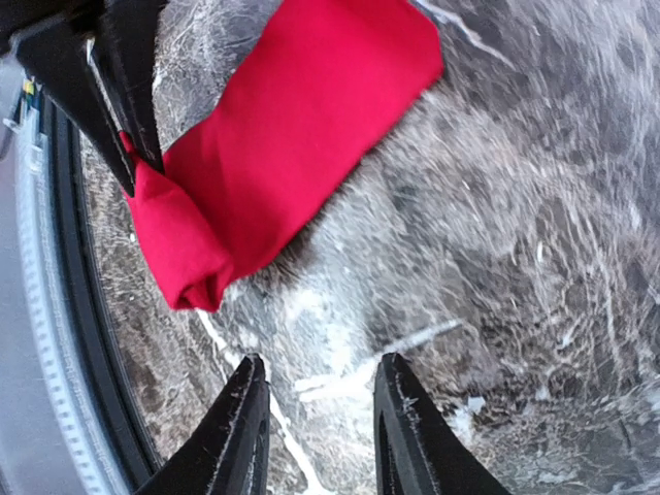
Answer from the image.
The distance between the lens and point x=348, y=24 is 12.4 centimeters.
The vector from point x=250, y=385 to point x=348, y=24 has a length of 13.4 centimeters.
The depth of point x=421, y=366 is 11.8 centimeters.
From point x=380, y=283 to point x=284, y=287 it is 3.9 centimeters.
From where the picture was taken, point x=284, y=287 is about 14.1 centimeters away.
Measured point to point, point x=421, y=366 and point x=245, y=449 are 7.7 centimeters apart.
From the lens, point x=250, y=385 is about 6.5 centimeters away.
